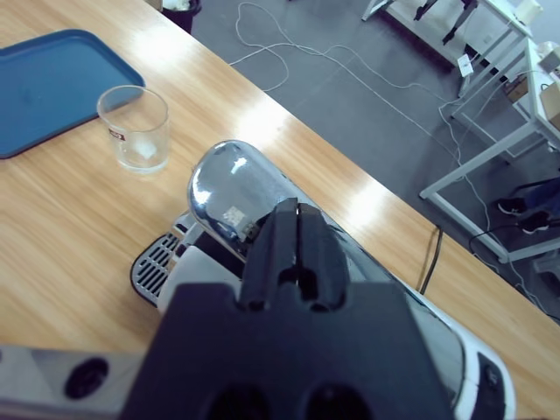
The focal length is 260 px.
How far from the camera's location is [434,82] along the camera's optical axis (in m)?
2.578

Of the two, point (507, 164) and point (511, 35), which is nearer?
point (507, 164)

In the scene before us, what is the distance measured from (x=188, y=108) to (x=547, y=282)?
8.278ft

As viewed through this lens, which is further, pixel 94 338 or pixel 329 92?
pixel 329 92

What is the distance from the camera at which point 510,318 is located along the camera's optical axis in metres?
0.478

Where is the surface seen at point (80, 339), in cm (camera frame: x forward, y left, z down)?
(24.9, 20.2, 11.4)

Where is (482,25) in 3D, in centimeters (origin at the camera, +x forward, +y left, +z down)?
(297.0, -230.8, -232.7)

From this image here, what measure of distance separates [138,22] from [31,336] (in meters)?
0.505

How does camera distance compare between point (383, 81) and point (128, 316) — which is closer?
point (128, 316)

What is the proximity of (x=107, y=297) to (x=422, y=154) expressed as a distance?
2.144m

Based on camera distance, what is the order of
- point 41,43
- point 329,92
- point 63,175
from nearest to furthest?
point 63,175 → point 41,43 → point 329,92

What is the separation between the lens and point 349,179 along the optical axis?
1.568ft

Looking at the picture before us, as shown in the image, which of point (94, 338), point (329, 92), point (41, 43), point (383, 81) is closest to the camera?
point (94, 338)

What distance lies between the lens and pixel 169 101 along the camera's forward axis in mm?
404

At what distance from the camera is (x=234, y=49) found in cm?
170.1

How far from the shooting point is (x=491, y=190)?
2068 millimetres

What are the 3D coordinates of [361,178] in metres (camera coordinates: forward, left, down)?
(0.492, -0.141, -0.084)

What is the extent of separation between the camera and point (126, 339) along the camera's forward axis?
0.862ft

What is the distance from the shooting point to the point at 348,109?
186.4 cm

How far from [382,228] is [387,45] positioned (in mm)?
2879

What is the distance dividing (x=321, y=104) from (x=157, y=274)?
5.821 feet

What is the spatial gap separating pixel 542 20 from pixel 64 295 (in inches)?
178.52

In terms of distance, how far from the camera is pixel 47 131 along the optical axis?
1.038ft
